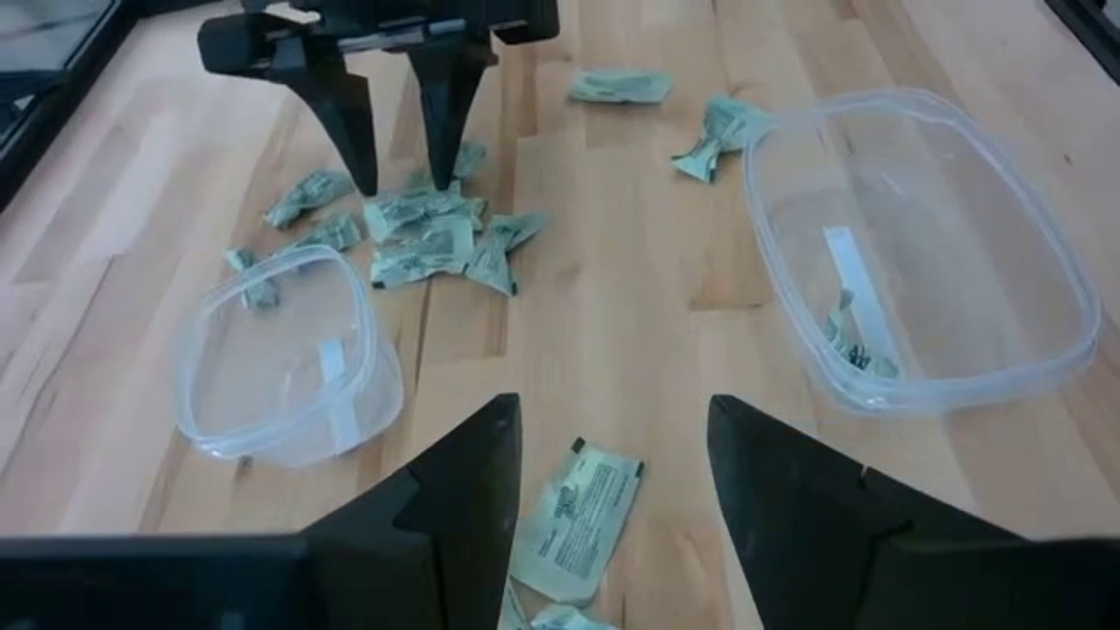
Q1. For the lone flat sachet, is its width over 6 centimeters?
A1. no

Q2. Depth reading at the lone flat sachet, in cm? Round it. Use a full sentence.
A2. Judging by eye, the lone flat sachet is 22 centimeters from the camera.

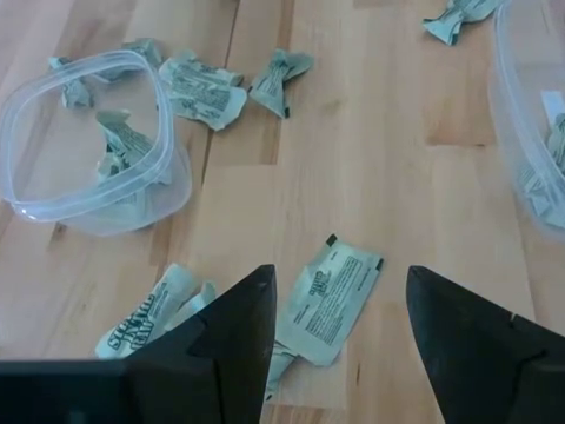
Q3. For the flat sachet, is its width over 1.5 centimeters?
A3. yes

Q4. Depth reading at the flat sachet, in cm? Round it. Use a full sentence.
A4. Judging by eye, the flat sachet is 19 centimeters from the camera.

